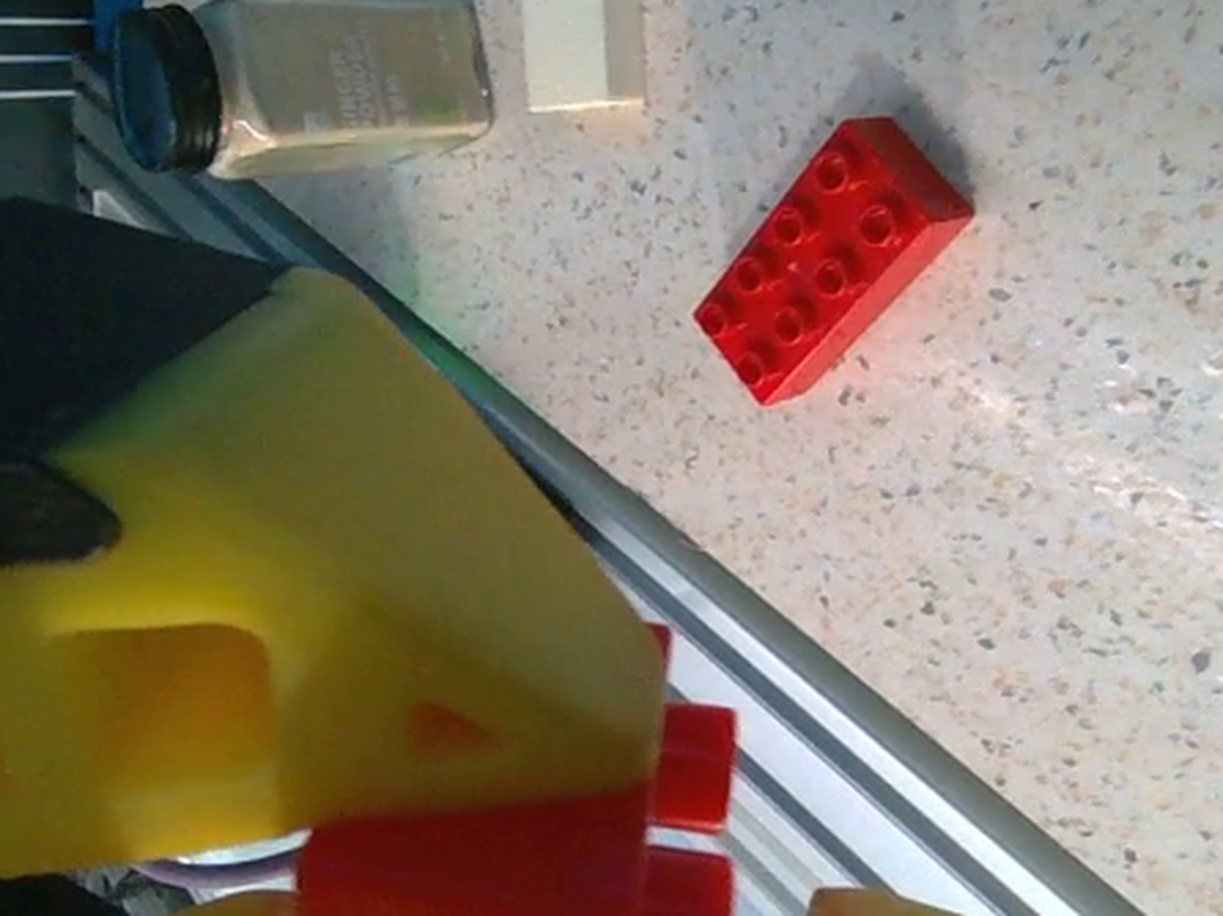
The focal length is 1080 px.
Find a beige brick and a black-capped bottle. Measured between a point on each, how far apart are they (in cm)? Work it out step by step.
Beige brick: at (582, 26), depth ~ 28.3 cm
Black-capped bottle: at (297, 83), depth ~ 29.6 cm
Offset in the image plane ~ 7.9 cm
Depth offset = 29.6 - 28.3 = 1.3 cm
Straight-line distance = sqrt(offset in the image plane**2 + depth offset**2) = sqrt(7.9**2 + 1.3**2) = 8.0 cm
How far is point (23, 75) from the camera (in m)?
0.56
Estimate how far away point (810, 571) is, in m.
0.30
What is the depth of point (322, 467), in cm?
6.1
